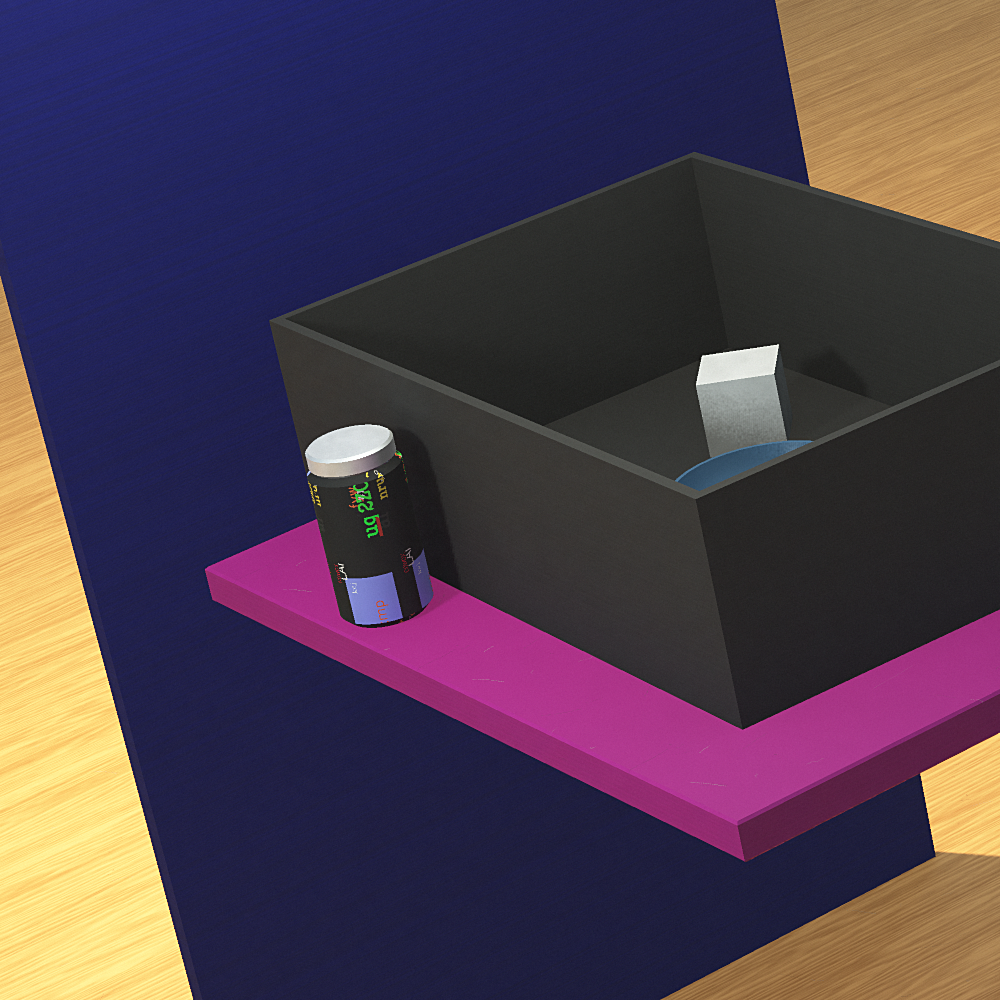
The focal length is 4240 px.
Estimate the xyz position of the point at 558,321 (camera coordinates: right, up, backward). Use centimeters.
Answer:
(4.7, 14.3, -339.0)

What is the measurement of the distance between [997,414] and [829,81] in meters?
3.493

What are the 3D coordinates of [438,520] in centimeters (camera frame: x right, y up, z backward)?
(-4.5, -1.5, -313.0)

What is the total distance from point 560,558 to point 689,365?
52.3cm

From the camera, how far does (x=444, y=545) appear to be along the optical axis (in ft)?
10.293

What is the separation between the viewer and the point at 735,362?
10.750ft

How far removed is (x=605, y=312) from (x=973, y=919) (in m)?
0.813

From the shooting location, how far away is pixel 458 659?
9.940 ft

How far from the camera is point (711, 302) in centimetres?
346.2

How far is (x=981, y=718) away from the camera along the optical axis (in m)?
2.802

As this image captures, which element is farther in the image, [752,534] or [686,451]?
[686,451]

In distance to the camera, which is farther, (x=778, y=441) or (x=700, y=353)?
(x=700, y=353)

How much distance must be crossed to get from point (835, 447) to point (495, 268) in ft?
1.959

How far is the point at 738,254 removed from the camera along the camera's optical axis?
3411 millimetres

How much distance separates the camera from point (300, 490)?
3562mm

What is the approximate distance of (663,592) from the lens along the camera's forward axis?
9.372 ft

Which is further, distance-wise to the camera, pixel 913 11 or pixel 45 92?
pixel 913 11

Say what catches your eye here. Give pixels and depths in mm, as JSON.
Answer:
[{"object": "cube", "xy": [744, 399], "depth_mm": 3249}]
